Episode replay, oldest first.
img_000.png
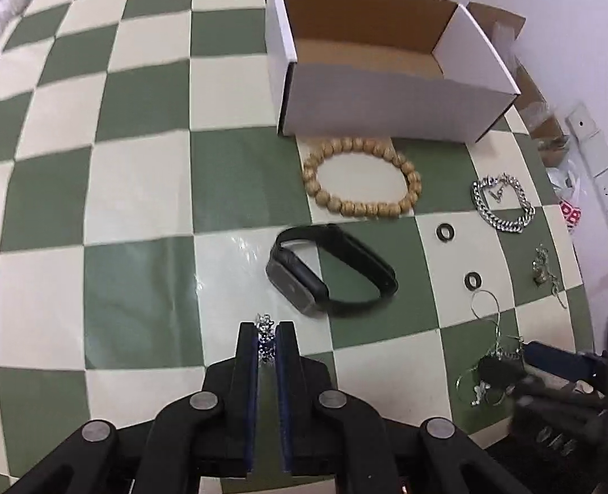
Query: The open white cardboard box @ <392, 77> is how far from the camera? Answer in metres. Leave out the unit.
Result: 0.197
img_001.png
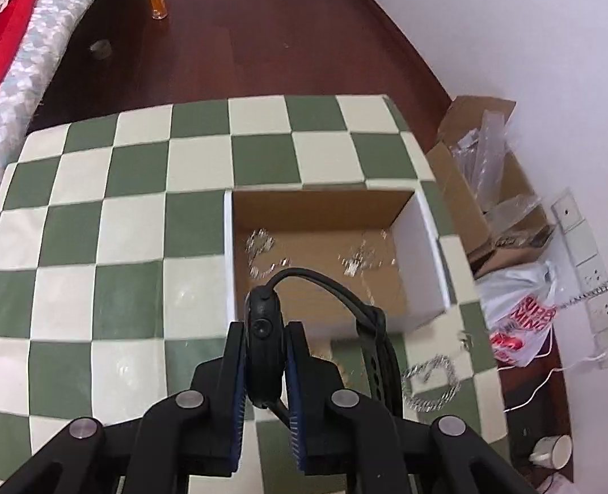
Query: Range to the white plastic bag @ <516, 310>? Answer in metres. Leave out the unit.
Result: 0.684
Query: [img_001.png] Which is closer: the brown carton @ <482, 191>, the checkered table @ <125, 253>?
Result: checkered table
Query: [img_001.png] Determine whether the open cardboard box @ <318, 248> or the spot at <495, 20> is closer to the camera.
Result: open cardboard box @ <318, 248>
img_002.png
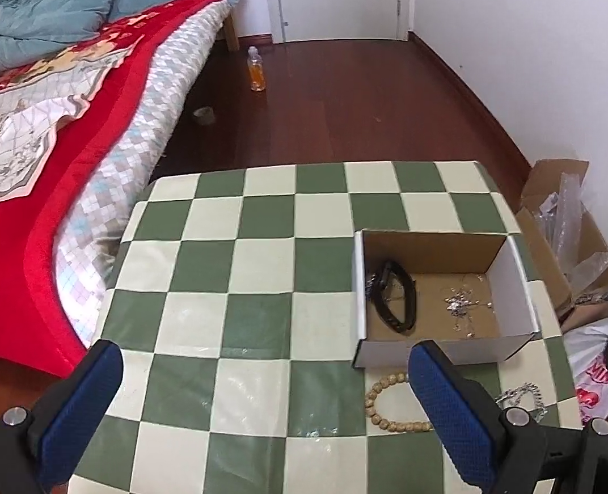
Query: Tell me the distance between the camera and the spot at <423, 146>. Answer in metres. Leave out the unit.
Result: 1.303
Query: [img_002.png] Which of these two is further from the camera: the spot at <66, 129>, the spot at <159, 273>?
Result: spot at <66, 129>
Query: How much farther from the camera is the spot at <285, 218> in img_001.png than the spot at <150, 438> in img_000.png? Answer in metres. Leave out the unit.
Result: 0.285
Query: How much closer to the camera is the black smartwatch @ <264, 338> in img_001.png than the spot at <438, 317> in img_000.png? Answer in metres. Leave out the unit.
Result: 0.120
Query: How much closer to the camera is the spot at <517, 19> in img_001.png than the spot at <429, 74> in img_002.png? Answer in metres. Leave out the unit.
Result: 1.042
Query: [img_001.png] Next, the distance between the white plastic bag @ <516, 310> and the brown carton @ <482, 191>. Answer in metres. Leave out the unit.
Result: 0.359
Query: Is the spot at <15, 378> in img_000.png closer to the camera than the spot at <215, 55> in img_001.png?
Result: Yes.
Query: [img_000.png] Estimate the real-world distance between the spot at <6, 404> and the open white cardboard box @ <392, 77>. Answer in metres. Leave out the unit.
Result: 0.333
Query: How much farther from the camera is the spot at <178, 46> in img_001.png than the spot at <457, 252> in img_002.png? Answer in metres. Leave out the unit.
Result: 0.793
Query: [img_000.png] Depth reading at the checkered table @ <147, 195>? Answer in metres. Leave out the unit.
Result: 0.213
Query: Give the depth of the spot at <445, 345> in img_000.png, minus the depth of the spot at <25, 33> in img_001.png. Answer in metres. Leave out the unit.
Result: -0.244
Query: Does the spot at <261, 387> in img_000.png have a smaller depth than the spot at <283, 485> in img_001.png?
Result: Yes.
